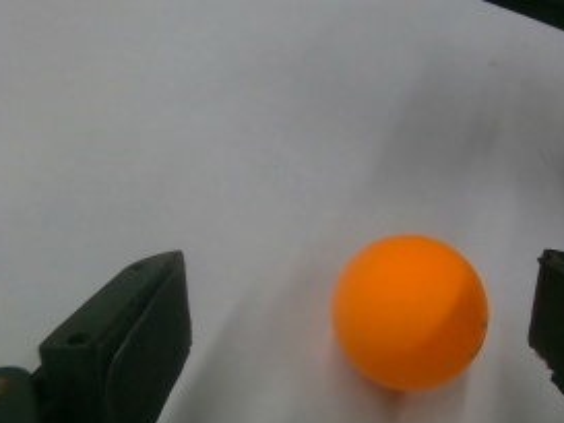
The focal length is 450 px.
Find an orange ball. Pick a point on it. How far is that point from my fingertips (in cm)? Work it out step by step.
Where the fingertips would meet: at (352, 277), depth ~ 11.4 cm
Orange ball: at (410, 300), depth ~ 10.5 cm
Ahead = object depth - fingertip depth = 10.5 - 11.4 = -0.9 cm
Right of the fingertips ~ 1.3 cm
Down from the fingertips ~ 0.5 cm
Distance = sqrt(ahead**2 + right**2 + down**2) = sqrt((-0.9)**2 + 1.3**2 + 0.5**2) = 1.7 cm
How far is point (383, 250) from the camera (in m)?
0.12
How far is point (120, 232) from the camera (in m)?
0.14
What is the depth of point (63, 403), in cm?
6.1
